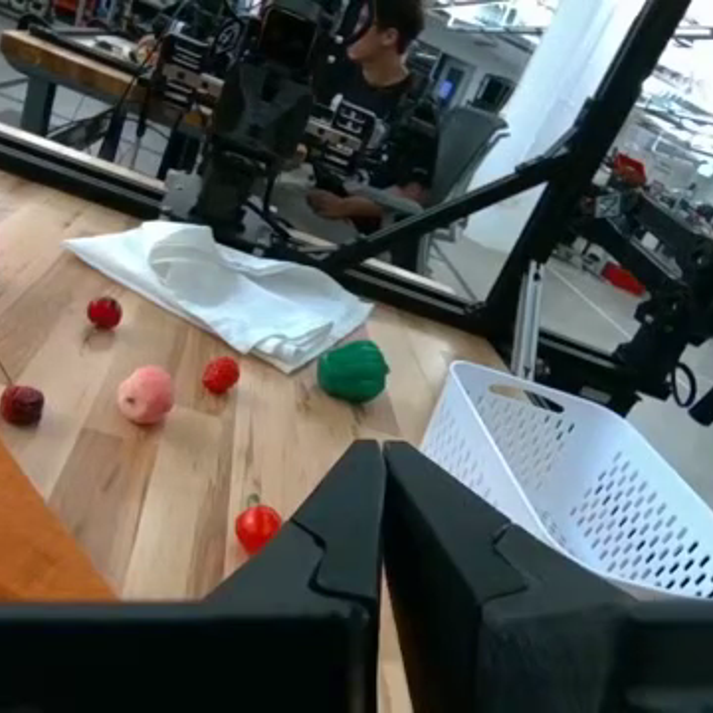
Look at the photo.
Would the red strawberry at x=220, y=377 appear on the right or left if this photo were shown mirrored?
right
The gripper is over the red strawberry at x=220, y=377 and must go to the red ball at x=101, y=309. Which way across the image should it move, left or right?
left
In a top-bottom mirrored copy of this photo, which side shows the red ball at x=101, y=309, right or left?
left
